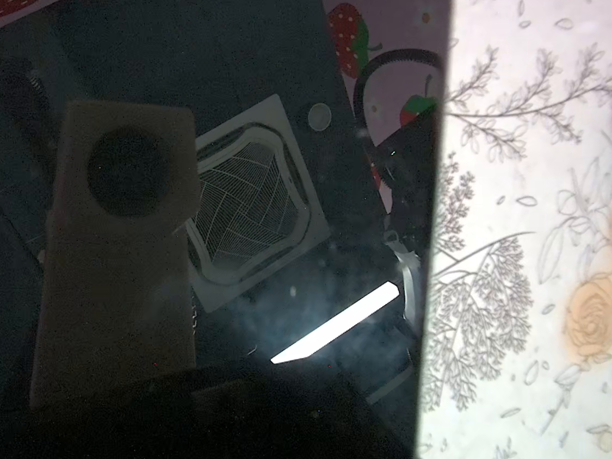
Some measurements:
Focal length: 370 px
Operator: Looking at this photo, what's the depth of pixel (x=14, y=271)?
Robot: About 3.0 inches
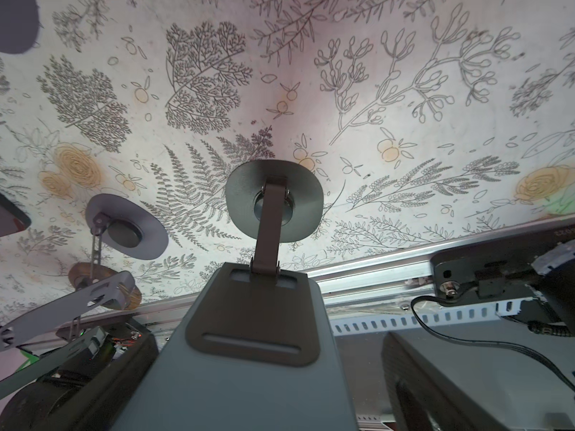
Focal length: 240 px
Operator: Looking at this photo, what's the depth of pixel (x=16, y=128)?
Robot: About 7.0 inches
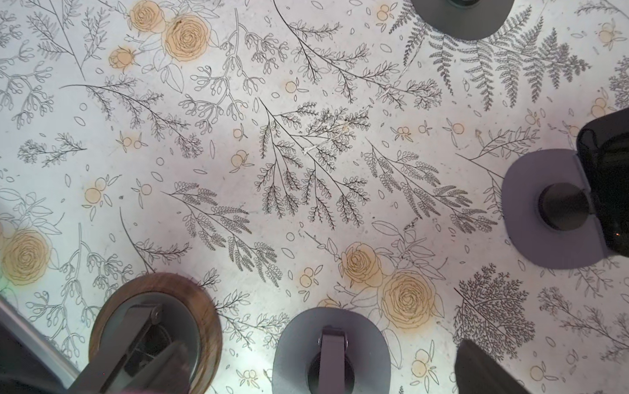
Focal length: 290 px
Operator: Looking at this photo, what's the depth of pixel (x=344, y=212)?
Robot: About 8.7 inches
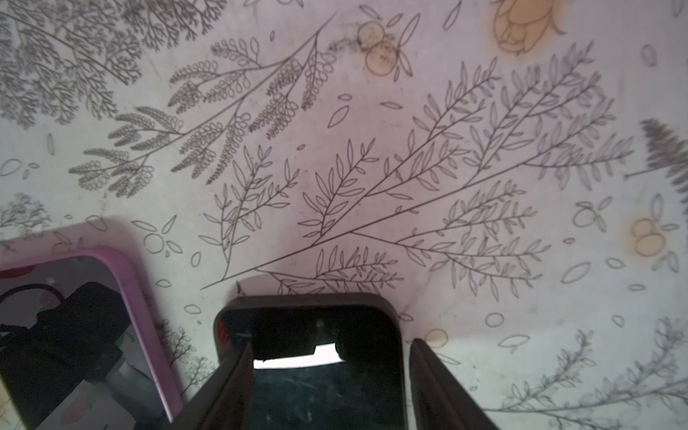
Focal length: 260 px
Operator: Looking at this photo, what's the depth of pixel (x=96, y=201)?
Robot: About 3.9 inches
